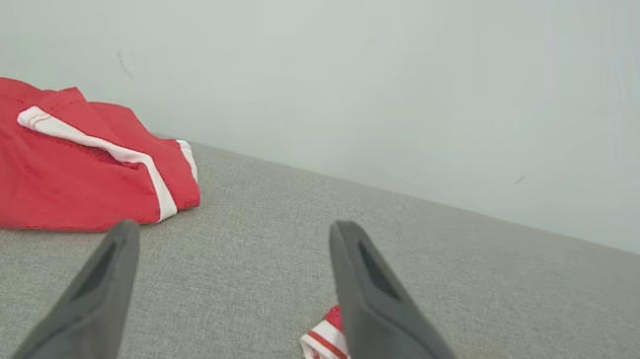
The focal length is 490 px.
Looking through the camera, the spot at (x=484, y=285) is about 15.1 inches away.
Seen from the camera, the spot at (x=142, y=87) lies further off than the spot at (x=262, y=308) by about 13.5 inches.
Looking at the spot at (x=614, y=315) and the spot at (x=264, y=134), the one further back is the spot at (x=264, y=134).
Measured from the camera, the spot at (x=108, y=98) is 24.9 inches away.
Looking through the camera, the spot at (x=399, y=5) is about 23.9 inches away.
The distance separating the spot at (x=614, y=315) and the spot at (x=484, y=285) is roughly 4.3 inches.
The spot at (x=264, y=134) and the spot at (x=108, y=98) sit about 8.8 inches from each other.
